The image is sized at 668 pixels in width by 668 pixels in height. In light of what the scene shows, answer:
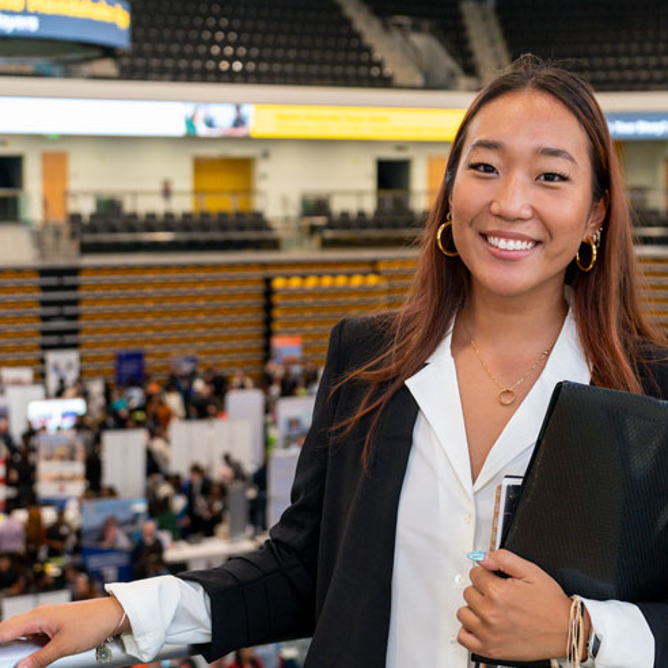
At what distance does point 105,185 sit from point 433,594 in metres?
21.6

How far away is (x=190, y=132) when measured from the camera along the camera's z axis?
20.2m

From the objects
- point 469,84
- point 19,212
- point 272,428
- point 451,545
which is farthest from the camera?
point 469,84

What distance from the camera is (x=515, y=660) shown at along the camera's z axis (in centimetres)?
122

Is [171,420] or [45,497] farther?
[171,420]

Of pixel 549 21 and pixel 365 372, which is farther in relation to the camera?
pixel 549 21

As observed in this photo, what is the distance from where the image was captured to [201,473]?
1027 centimetres

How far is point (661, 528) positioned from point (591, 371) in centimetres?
24

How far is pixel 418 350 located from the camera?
1.44 metres

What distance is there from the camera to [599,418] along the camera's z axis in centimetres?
121

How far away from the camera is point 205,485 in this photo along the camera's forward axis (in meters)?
10.1

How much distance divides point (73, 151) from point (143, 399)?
339 inches

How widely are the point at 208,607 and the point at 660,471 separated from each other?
0.57 meters

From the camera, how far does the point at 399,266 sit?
2130 centimetres

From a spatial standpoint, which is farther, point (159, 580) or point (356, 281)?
point (356, 281)

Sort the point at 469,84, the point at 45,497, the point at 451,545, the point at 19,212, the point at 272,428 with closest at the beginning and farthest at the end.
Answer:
the point at 451,545 → the point at 45,497 → the point at 272,428 → the point at 19,212 → the point at 469,84

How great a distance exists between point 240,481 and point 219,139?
46.2 ft

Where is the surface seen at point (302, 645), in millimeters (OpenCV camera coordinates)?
(-61, 591, 2283)

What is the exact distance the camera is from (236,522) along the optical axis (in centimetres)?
961

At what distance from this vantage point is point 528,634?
3.95 ft

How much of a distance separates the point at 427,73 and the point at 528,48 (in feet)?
9.14

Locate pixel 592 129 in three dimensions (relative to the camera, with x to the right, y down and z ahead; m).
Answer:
(0.29, -0.23, 1.38)

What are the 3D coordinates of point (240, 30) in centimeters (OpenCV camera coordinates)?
(-173, -565, 2264)
